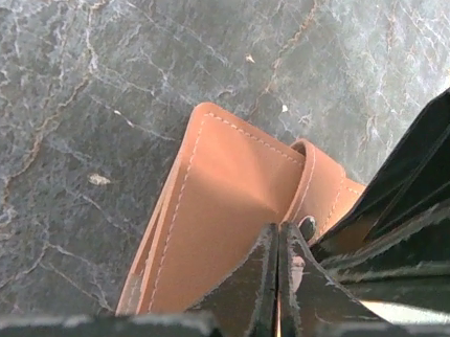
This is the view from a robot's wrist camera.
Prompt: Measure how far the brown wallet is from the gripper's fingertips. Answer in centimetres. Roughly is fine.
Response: 2 cm

